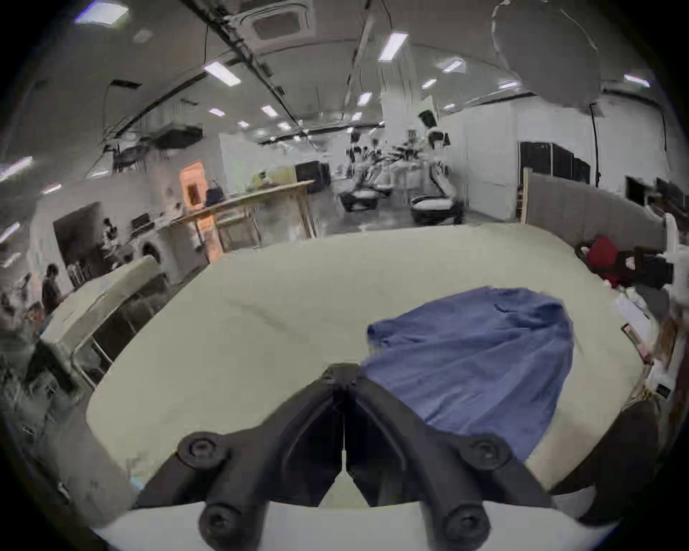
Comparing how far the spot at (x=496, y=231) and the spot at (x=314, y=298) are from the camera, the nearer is the spot at (x=314, y=298).
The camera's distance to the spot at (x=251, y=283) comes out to 0.719 meters.
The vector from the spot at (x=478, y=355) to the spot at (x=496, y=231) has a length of 0.910 meters.
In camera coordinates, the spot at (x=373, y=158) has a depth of 3.296 meters.
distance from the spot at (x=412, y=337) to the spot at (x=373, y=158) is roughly 3.727 meters
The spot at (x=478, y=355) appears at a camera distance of 0.306 meters.
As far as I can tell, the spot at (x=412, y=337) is 0.369 meters from the camera.
